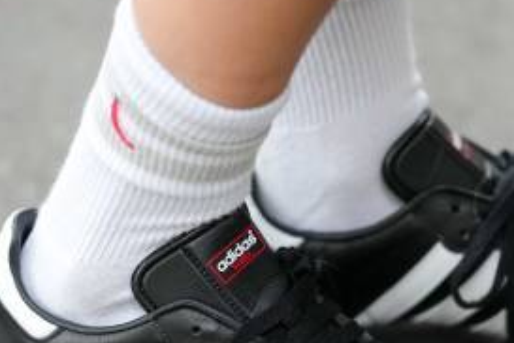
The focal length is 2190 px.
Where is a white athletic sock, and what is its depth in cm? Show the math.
Pixel: (134, 181)
Edge pixels: (55, 313), (187, 91)
Size in the image = √((187 − 55)² + (313 − 91)²) = 258 px
True size ≈ 11.2 cm
Distance = focal length × true size ÷ size in the image = 2190 × 11.2 ÷ 258 = 95.1 cm
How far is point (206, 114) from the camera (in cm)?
91.1
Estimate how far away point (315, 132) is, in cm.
103.9
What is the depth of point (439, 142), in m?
1.05
